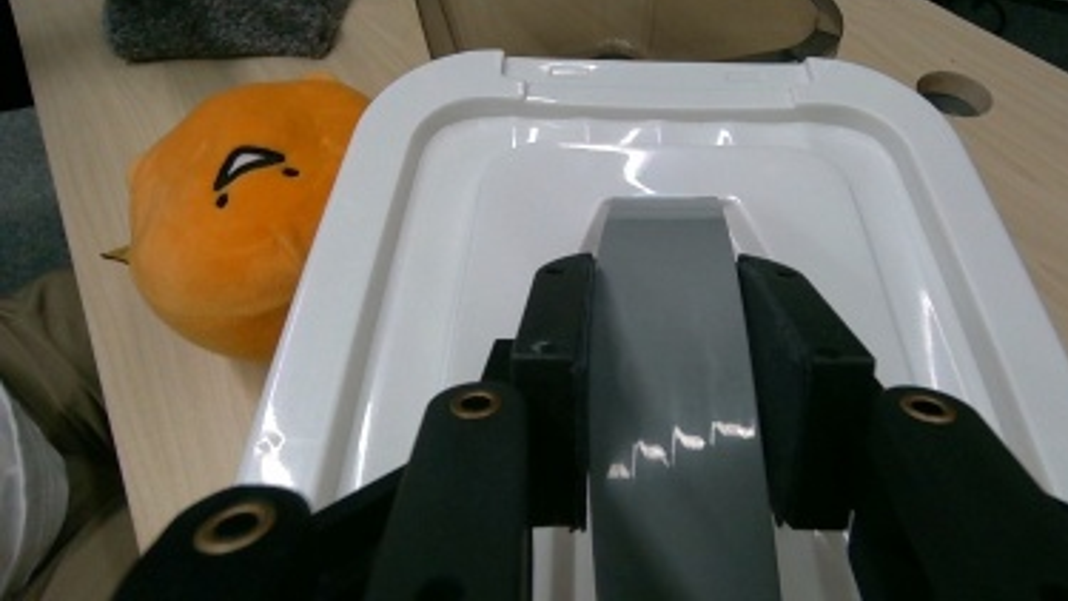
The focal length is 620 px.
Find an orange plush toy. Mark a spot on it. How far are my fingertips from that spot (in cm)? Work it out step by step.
Where the fingertips would meet: at (652, 295), depth ~ 11.2 cm
Orange plush toy: at (232, 180), depth ~ 23.2 cm
Forward = object depth - fingertip depth = 23.2 - 11.2 = 12.0 cm
Right of the fingertips ~ -14.9 cm
Down from the fingertips ~ -3.6 cm
Straight-line distance = sqrt(forward**2 + right**2 + down**2) = sqrt(12.0**2 + (-14.9)**2 + (-3.6)**2) = 19.5 cm
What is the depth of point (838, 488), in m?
0.072
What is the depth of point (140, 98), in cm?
42.7
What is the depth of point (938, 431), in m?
0.063
